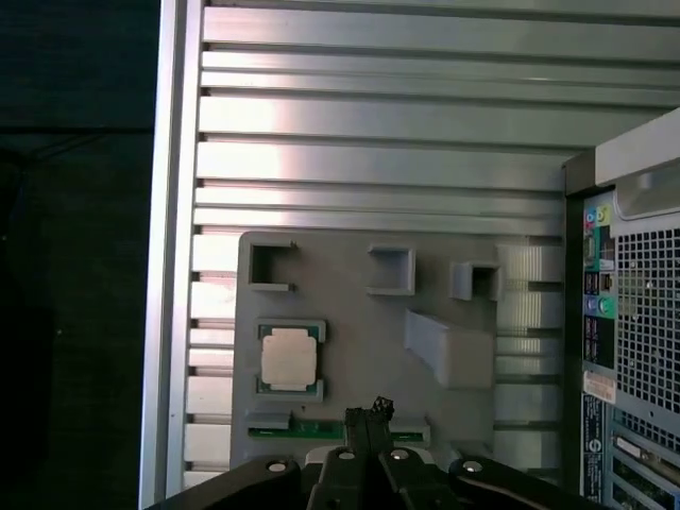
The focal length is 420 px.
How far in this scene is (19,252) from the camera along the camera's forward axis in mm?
1186

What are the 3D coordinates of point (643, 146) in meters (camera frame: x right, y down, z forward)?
(0.190, -0.072, 0.260)

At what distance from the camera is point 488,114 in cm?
36.3

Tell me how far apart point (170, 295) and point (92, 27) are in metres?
1.259

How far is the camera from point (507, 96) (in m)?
0.364

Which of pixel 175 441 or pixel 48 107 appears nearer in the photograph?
pixel 175 441

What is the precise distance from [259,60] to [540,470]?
1.399 feet

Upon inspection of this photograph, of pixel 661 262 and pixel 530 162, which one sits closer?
pixel 661 262

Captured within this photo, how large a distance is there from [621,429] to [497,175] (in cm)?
22.2

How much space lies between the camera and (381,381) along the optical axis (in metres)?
0.350

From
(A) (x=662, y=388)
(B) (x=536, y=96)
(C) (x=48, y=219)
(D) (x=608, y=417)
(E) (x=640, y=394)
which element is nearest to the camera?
(A) (x=662, y=388)

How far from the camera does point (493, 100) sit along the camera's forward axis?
0.365 m

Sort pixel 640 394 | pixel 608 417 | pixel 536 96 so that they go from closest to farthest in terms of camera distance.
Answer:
pixel 640 394 → pixel 608 417 → pixel 536 96

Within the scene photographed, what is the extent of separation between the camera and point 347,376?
34.9 centimetres

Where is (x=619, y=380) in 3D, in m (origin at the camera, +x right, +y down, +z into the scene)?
(0.201, 0.086, 0.297)

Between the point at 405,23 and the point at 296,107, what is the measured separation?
120mm

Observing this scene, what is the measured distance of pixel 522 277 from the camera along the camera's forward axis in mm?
360

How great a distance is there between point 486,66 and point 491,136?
6.2 cm

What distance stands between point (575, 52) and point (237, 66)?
29.6 cm

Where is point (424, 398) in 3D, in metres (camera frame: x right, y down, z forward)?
(0.071, 0.115, 0.350)

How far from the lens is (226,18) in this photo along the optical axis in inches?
14.32

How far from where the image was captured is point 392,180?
36.1cm

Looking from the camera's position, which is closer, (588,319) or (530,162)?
(588,319)
